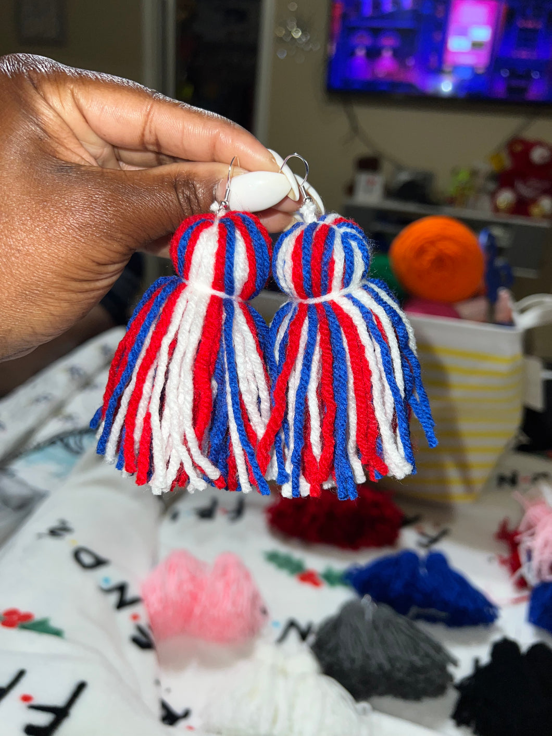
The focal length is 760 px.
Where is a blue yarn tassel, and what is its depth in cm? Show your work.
Location: (422, 589)
Edge pixels: (350, 568), (498, 611)
Size in pixels = √((498 - 350)² + (611 - 568)²) = 154 px
True size ≈ 9.0 cm
Distance = focal length × true size / size in pixels = 760 × 9.0 / 154 = 44.4 cm
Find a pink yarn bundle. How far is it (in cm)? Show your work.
Location: (203, 598)
Edge pixels: (142, 588), (266, 611)
Size in pixels = √((266 - 142)² + (611 - 588)²) = 126 px
True size ≈ 7.0 cm
Distance = focal length × true size / size in pixels = 760 × 7.0 / 126 = 42.2 cm
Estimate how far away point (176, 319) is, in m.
0.280
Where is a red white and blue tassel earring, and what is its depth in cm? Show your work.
Location: (337, 363)
Edge pixels: (296, 154), (349, 496)
Size in pixels = √((349 - 296)² + (496 - 154)²) = 346 px
True size ≈ 12.8 cm
Distance = focal length × true size / size in pixels = 760 × 12.8 / 346 = 28.1 cm
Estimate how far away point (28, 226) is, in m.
0.299
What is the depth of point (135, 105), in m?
0.321
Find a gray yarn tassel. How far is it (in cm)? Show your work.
Location: (380, 653)
Edge pixels: (317, 632), (451, 678)
Size in pixels = √((451 - 317)² + (678 - 632)²) = 142 px
True size ≈ 7.6 cm
Distance = focal length × true size / size in pixels = 760 × 7.6 / 142 = 40.7 cm
